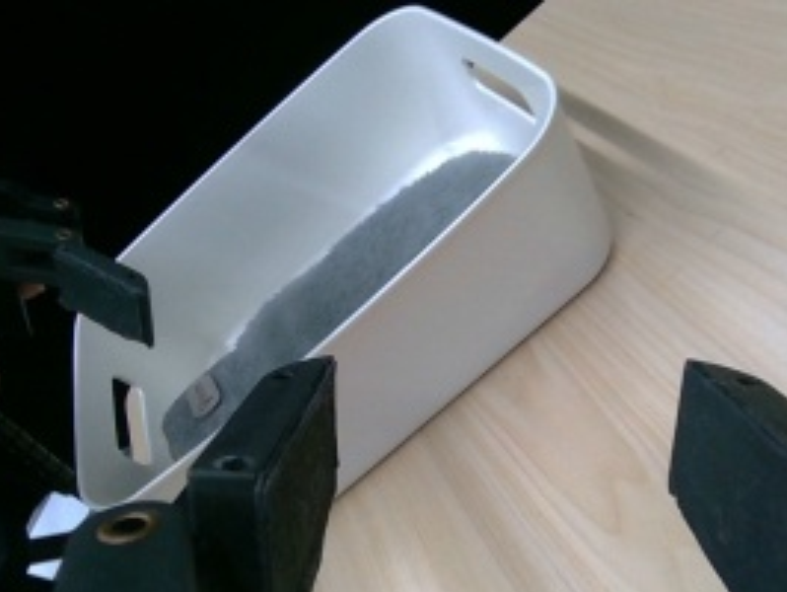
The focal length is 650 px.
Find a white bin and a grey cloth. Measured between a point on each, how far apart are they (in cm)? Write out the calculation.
White bin: at (424, 96), depth ~ 40.9 cm
Grey cloth: at (294, 321), depth ~ 32.7 cm
Offset across the image ~ 16.1 cm
Depth offset = 40.9 - 32.7 = 8.2 cm
Straight-line distance = sqrt(offset across the image**2 + depth offset**2) = sqrt(16.1**2 + 8.2**2) = 18.1 cm
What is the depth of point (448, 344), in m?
0.29
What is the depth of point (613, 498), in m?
0.26
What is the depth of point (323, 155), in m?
0.41
